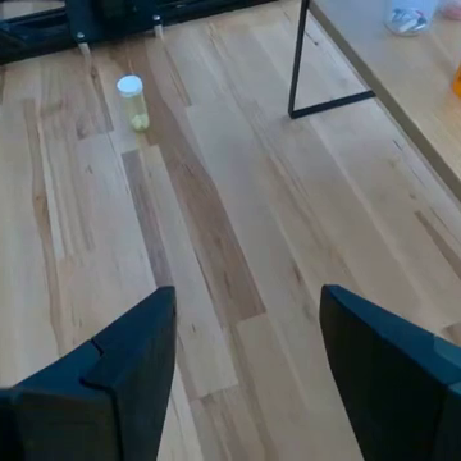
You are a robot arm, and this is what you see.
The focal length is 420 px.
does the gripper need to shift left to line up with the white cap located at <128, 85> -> Yep.
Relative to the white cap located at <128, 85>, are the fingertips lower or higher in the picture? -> Lower.
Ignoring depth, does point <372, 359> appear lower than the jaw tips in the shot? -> Yep.
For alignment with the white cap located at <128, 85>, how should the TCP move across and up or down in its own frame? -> 0.105 meters left, 0.049 meters up.
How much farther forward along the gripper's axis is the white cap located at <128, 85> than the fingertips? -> Roughly 0.377 meters.
